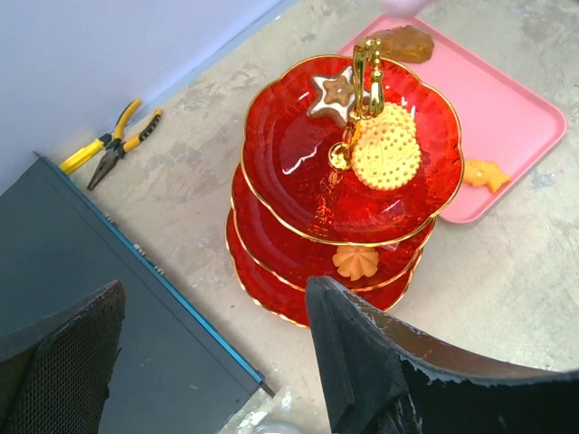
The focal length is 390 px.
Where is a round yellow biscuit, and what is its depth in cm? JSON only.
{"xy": [386, 149], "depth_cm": 27.4}
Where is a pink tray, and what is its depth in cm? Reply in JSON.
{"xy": [511, 122], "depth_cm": 51.8}
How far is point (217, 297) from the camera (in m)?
0.506
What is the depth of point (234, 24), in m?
0.639
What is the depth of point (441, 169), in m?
0.279
